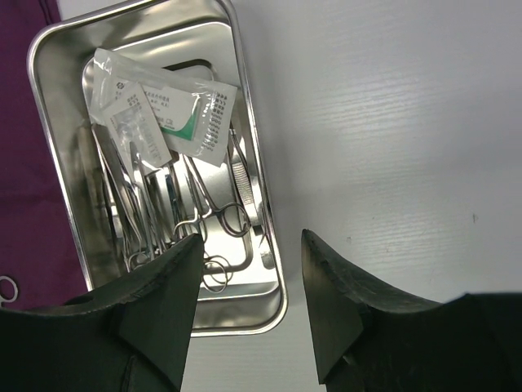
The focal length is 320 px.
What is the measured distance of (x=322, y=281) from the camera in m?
0.09

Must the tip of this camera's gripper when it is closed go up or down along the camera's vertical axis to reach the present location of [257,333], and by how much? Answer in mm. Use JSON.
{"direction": "down", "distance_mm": 78}

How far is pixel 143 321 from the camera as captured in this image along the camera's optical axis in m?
0.07

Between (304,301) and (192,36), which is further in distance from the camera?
(304,301)

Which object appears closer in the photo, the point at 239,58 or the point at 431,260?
the point at 239,58

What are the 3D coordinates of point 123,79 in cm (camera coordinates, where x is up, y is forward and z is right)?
(9.4, 25.3, -11.0)

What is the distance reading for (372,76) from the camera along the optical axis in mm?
229

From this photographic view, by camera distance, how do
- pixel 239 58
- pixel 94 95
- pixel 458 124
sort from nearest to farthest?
pixel 239 58 → pixel 458 124 → pixel 94 95

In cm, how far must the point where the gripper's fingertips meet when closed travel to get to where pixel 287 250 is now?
11.9

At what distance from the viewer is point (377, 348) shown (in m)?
0.05

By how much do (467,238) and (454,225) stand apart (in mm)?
15

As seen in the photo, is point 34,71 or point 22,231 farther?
point 22,231

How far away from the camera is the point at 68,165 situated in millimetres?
248

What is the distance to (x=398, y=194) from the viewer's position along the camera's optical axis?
0.789 ft

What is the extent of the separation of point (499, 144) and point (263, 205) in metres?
0.17

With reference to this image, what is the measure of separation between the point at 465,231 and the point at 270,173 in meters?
0.15

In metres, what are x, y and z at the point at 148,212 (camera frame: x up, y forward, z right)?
(-0.012, 0.276, -0.098)

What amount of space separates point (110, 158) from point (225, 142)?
0.11 metres

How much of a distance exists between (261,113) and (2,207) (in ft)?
0.86

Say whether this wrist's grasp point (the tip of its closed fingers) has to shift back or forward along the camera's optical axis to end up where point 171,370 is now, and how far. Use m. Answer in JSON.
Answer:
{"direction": "back", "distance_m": 0.054}

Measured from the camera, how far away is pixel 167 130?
25.0cm

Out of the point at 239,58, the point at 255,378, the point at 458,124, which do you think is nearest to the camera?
the point at 239,58

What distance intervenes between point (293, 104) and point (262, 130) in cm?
3.0

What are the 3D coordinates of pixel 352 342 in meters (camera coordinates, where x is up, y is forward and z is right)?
(-0.028, 0.063, 0.018)

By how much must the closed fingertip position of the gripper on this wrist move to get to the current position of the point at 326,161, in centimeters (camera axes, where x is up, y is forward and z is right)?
(4.7, 9.6, 5.4)

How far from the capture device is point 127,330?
65 millimetres

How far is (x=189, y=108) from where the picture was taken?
0.788 ft
